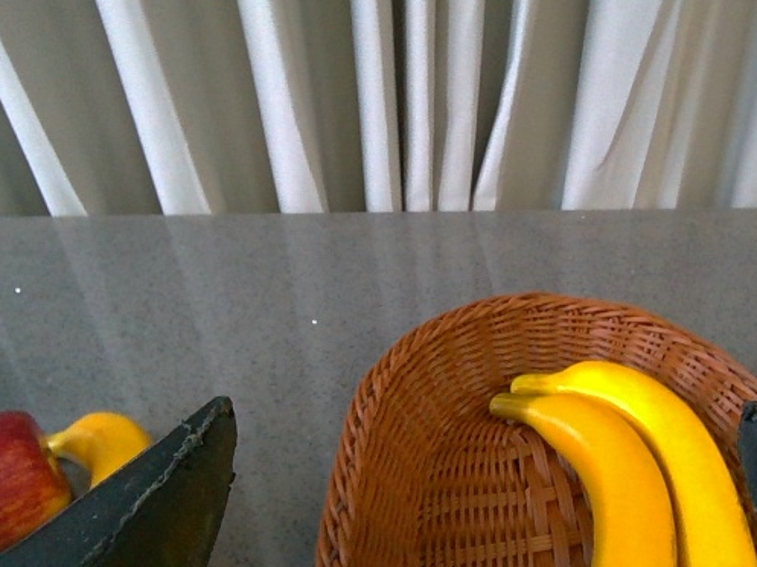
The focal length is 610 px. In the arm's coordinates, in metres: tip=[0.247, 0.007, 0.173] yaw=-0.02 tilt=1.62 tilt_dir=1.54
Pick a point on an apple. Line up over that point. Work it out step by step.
Apple: pixel (8, 486)
Spot straight below the gripper: below the image
Offset right in the image ≈ -0.233 m
Offset up in the image ≈ 0.148 m
Image right, in the arm's axes = (cos(yaw), sin(yaw)) = (cos(-0.02), sin(-0.02)) = (1.000, -0.020)
Image up, in the arm's axes = (-sin(yaw), cos(yaw)) = (0.020, 1.000)
Move = offset right · image right + offset up · image up = -0.233 · (1.000, -0.020) + 0.148 · (0.020, 1.000) = (-0.230, 0.153) m
Goal = tip + move = (0.247, 0.007) + (-0.230, 0.153) = (0.017, 0.160) m
Length of the move = √((-0.230)² + 0.153²) = 0.276 m
Lined up already (within 0.02 m)? 0.276 ≥ 0.02, so no
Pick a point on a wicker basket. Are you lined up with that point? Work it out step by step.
Wicker basket: pixel (456, 532)
Spot straight below the gripper: below the image
Offset right in the image ≈ -0.003 m
Offset up in the image ≈ 0.149 m
Image right, in the arm's axes = (cos(yaw), sin(yaw)) = (cos(-0.02), sin(-0.02)) = (1.000, -0.020)
Image up, in the arm's axes = (-sin(yaw), cos(yaw)) = (0.020, 1.000)
Move = offset right · image right + offset up · image up = -0.003 · (1.000, -0.020) + 0.149 · (0.020, 1.000) = (0.000, 0.149) m
Goal = tip + move = (0.247, 0.007) + (0.000, 0.149) = (0.247, 0.156) m
Length of the move = √(0.000² + 0.149²) = 0.149 m
Lined up (within 0.02 m)? 0.149 ≥ 0.02, so no
